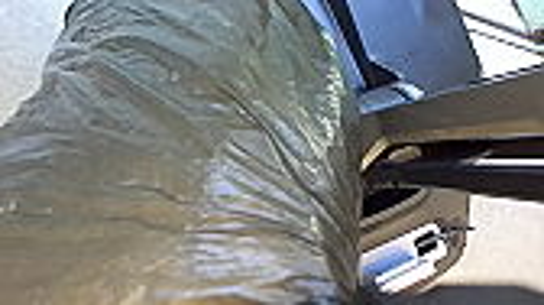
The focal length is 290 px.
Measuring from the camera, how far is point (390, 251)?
457 mm

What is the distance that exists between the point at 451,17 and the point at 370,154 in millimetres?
458

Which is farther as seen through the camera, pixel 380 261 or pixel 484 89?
pixel 380 261

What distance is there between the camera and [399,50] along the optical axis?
0.517m

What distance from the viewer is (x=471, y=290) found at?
0.082 meters

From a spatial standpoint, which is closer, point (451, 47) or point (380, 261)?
point (380, 261)

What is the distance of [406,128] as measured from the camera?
0.235 m

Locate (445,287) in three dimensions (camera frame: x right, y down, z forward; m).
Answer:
(0.052, 0.040, 0.087)

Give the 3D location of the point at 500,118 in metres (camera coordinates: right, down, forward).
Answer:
(0.133, -0.020, 0.170)

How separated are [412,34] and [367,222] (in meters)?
0.350

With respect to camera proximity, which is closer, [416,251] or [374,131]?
[374,131]

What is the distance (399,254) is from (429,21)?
0.424 m

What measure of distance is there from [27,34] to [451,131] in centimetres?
80.7

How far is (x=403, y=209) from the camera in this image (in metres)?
0.453

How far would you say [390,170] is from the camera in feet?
0.909

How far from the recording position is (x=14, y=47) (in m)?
0.616

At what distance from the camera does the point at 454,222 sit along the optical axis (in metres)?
0.492
